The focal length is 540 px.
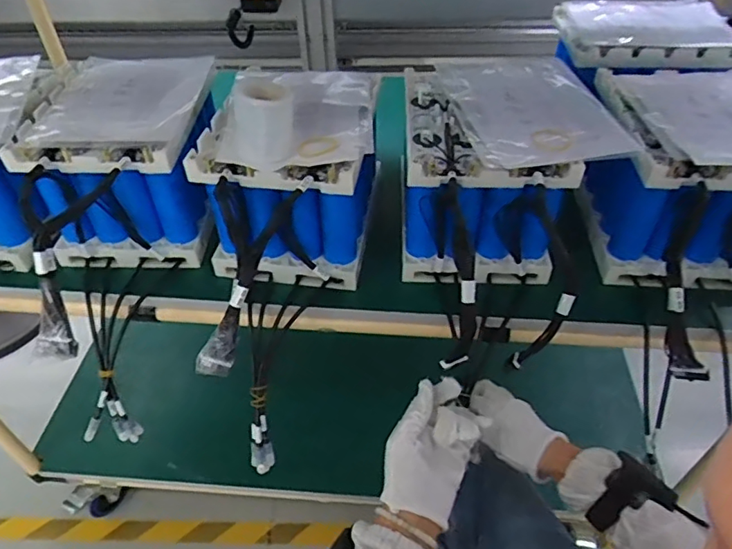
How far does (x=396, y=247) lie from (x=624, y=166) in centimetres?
26.8

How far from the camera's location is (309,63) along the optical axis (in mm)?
1220

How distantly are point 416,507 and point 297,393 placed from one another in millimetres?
587

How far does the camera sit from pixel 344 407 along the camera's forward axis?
102.5cm

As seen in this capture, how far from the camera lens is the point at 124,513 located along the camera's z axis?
3.597 feet

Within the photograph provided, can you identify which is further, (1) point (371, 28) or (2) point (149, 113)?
(1) point (371, 28)

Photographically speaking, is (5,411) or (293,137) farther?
(5,411)

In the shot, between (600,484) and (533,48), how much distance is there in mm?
1659

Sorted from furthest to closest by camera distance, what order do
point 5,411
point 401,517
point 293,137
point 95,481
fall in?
point 5,411 → point 95,481 → point 293,137 → point 401,517

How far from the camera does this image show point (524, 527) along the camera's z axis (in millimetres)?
596

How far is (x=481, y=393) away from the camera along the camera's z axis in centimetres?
60.7

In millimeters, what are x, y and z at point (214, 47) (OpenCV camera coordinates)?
(-378, -569, 1353)

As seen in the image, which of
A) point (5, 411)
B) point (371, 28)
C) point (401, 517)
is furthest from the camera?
point (371, 28)

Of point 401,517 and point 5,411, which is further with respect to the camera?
point 5,411

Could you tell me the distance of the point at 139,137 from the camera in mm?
573

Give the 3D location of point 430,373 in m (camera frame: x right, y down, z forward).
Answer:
(0.121, 0.184, 1.009)

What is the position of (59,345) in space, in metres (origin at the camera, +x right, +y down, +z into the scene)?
(-0.296, 0.069, 0.523)

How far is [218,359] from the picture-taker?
21.13 inches

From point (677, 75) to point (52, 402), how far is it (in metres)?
1.457

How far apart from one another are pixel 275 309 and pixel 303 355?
1.276 ft

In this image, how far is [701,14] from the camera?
811 millimetres

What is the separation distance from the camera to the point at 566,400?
3.430 ft

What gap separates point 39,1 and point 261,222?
69.1cm
